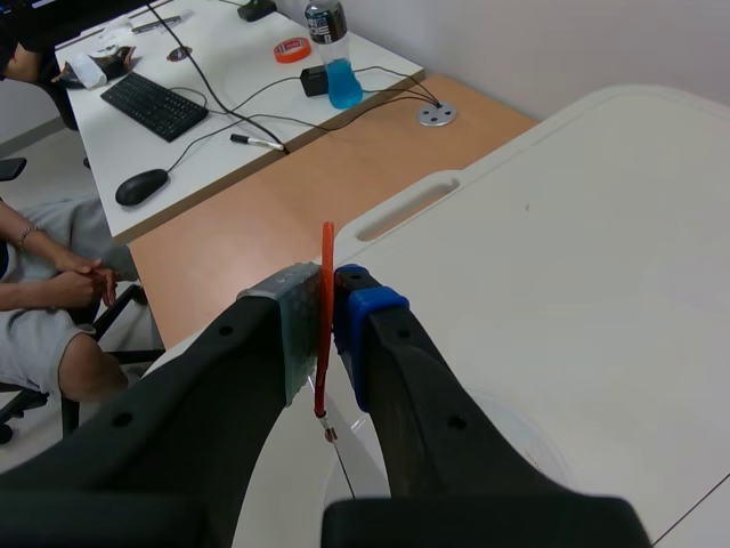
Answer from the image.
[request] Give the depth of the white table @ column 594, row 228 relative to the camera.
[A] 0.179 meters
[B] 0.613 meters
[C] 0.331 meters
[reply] C
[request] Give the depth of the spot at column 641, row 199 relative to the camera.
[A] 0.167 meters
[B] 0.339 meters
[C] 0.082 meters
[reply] B
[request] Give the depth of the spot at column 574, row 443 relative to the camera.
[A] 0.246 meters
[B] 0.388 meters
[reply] A
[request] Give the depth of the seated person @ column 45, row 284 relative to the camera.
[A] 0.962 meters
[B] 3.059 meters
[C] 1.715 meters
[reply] A
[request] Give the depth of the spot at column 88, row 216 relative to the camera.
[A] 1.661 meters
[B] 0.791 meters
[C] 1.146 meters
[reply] C
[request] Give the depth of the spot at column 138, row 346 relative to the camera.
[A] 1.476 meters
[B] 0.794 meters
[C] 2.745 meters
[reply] A
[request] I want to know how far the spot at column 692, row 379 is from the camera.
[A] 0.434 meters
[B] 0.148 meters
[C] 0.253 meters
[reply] C
